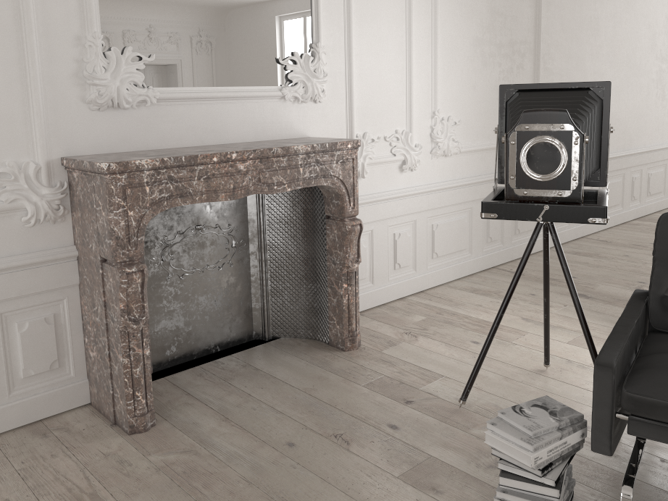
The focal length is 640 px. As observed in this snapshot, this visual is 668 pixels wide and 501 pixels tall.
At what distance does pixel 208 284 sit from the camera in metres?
3.76

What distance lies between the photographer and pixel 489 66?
5.12m

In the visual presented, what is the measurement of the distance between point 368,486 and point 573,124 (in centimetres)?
166

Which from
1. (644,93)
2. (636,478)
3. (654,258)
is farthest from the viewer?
(644,93)

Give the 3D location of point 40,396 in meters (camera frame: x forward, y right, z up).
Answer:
(3.07, -1.39, -0.69)

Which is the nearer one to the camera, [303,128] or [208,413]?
[208,413]

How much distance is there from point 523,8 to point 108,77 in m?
3.76

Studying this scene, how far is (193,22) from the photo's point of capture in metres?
3.30

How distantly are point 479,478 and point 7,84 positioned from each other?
2.58 meters

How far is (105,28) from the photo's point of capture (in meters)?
2.99

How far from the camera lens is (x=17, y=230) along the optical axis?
2.88 metres

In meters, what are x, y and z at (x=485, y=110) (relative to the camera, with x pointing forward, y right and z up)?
(5.16, 1.23, 1.14)

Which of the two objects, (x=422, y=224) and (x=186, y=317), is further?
(x=422, y=224)

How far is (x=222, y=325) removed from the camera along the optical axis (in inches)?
153

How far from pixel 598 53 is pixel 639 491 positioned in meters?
5.02

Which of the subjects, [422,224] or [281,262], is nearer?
[281,262]

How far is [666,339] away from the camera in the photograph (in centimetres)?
263

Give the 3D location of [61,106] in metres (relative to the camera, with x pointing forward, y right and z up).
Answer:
(2.92, -1.27, 0.67)

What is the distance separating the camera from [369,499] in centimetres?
247

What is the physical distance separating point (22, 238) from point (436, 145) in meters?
2.97

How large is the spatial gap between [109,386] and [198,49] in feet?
5.78

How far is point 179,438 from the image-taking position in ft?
9.57

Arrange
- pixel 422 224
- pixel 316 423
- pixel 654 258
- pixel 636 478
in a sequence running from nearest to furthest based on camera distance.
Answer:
1. pixel 636 478
2. pixel 654 258
3. pixel 316 423
4. pixel 422 224
